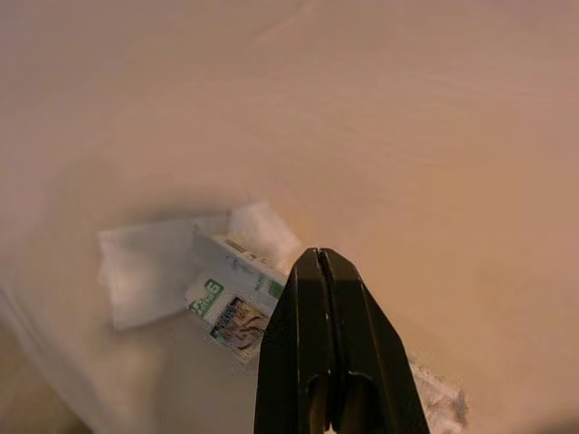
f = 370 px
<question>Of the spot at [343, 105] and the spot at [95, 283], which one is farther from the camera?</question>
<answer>The spot at [343, 105].</answer>
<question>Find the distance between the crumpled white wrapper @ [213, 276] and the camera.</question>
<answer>Approx. 19 cm.</answer>
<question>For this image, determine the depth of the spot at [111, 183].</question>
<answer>Approx. 23 cm.</answer>
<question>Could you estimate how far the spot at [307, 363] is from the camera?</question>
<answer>Approx. 7 cm.</answer>
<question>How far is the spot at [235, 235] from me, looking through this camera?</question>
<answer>Approx. 20 cm.</answer>
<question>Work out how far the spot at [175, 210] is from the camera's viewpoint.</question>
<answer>Approx. 22 cm.</answer>
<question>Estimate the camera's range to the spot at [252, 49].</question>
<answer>Approx. 31 cm.</answer>
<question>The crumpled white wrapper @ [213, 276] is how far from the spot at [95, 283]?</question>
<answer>Approx. 7 cm.</answer>
